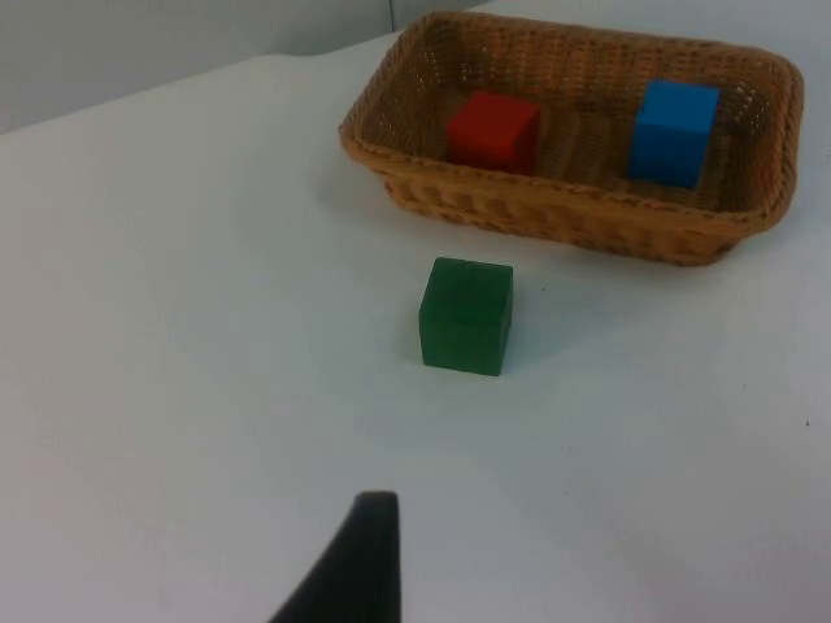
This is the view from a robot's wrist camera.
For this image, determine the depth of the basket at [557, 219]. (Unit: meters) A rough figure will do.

0.53 m, roughly.

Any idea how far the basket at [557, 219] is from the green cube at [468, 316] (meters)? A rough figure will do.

Roughly 0.12 m in a straight line.

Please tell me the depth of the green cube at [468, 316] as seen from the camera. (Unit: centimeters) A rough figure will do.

45 cm, roughly.

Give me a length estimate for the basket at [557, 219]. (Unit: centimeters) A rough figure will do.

29 cm end to end.

